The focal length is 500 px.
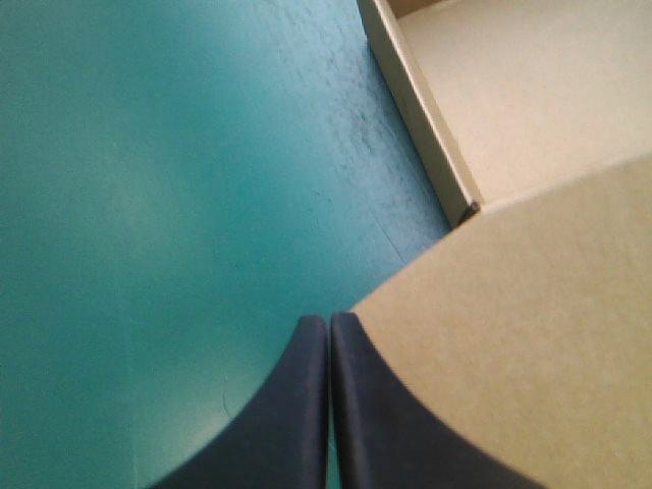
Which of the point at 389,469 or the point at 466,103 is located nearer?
the point at 389,469

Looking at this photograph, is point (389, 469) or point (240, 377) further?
point (240, 377)

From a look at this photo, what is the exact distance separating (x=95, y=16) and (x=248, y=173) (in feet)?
0.697

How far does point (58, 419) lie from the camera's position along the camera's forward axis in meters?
0.382

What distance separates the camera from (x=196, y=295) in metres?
0.384

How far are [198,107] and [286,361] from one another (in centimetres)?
35.9

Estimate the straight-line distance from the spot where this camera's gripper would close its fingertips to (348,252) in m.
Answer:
0.252

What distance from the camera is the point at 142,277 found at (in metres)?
0.394

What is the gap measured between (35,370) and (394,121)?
13.27 inches

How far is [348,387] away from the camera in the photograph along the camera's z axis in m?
0.085

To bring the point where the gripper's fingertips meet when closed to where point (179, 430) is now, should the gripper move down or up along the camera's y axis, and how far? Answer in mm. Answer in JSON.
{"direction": "down", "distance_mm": 120}

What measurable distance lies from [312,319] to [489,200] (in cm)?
27.6

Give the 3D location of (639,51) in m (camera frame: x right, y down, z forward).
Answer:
(0.225, -0.120, 0.362)

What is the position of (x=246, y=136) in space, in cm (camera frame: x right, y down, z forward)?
(-6.1, -6.7, 40.5)

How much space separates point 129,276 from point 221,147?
125mm

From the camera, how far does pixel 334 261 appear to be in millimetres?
371

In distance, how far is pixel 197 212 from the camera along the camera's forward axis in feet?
1.308

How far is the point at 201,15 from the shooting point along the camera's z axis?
1.431ft

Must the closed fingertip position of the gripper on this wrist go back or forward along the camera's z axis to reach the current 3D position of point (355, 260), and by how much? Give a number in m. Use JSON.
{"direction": "forward", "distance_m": 0.249}

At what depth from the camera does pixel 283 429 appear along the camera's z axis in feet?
0.237

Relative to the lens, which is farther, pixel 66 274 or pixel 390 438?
pixel 66 274

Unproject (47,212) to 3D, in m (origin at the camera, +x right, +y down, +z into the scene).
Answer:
(-0.227, -0.006, 0.421)

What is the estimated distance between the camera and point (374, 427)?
0.237 ft

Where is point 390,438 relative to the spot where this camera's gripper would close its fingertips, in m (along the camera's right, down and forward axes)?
(0.008, -0.002, -0.051)

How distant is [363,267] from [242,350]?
10.7cm
